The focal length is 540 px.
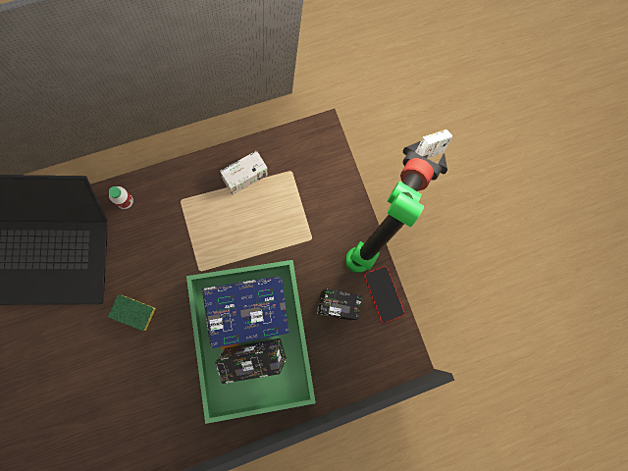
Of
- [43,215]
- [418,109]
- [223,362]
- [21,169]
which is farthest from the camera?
[418,109]

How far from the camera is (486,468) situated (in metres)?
2.167

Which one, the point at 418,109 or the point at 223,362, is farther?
the point at 418,109

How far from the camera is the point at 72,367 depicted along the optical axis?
1.507 metres

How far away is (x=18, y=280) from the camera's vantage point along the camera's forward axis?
152.0cm

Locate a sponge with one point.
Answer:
(131,312)

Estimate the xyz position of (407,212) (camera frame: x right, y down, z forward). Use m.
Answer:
(0.210, -0.052, 1.210)

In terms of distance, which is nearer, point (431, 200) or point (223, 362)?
point (223, 362)

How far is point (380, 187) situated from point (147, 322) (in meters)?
1.185

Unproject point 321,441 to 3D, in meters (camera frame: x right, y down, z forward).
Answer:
(0.029, 0.809, 2.126)

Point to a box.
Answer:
[339,304]

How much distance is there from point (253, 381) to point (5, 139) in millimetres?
1208

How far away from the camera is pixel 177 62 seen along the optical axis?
1.770 m

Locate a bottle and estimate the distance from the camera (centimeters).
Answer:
(121, 197), 150.6 centimeters

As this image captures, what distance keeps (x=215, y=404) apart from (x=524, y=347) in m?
1.374

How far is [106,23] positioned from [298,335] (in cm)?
101.0

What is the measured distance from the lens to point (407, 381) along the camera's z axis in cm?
158.5

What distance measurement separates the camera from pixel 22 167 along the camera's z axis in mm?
2121

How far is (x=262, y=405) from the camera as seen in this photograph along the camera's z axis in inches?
59.61

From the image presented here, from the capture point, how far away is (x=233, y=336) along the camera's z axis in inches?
56.19
